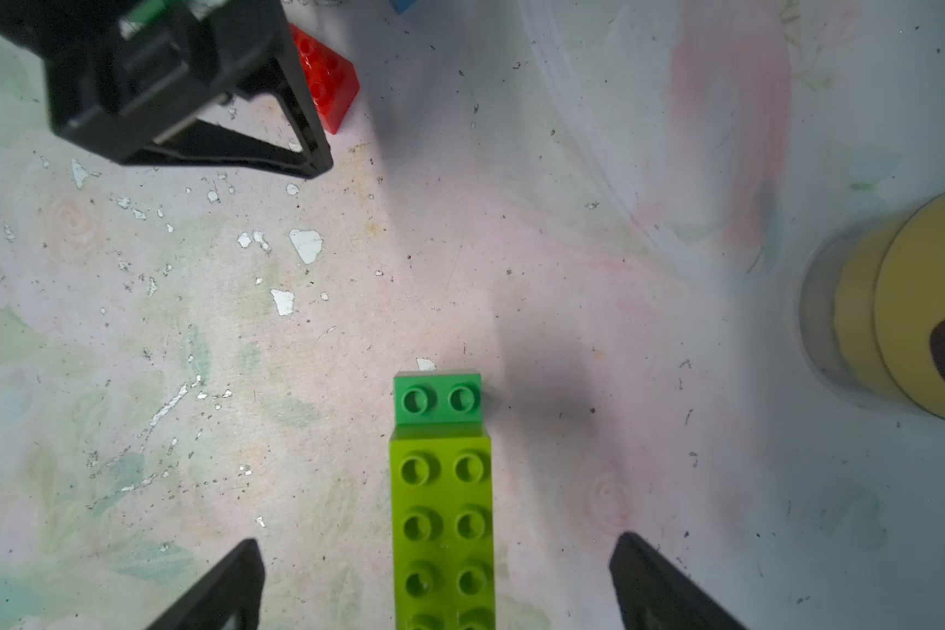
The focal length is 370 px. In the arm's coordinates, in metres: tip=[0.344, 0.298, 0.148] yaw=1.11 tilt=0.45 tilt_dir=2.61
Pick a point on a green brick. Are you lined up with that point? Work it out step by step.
Green brick: at (433, 398)
Spot straight below the gripper: (430, 522)
Gap right in the picture ≈ 0.001 m
Gap up in the picture ≈ 0.032 m
Picture right, in the arm's axes = (cos(yaw), sin(yaw)) = (cos(1.11), sin(1.11)) = (0.445, 0.896)
Picture up, in the arm's axes = (-sin(yaw), cos(yaw)) = (-0.896, 0.445)
Move = gap right × picture right + gap up × picture up = 0.001 × (0.445, 0.896) + 0.032 × (-0.896, 0.445) = (-0.028, 0.015) m
Goal = tip + move = (0.344, 0.298) + (-0.028, 0.015) = (0.316, 0.313) m
Length of the move = √((-0.028)² + 0.015²) = 0.032 m
Lined up (within 0.02 m)? 0.032 ≥ 0.02, so no
